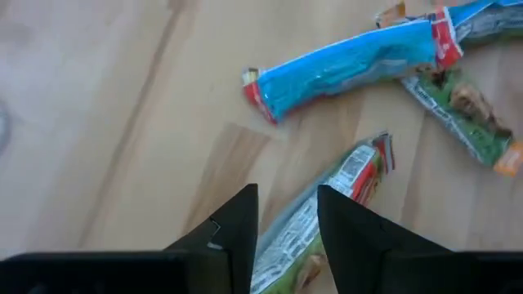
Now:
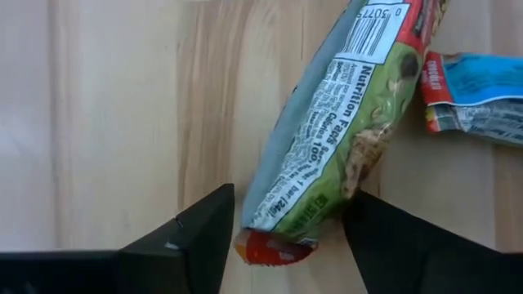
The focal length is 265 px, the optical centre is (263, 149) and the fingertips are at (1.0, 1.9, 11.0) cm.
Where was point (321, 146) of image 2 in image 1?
[286, 256]
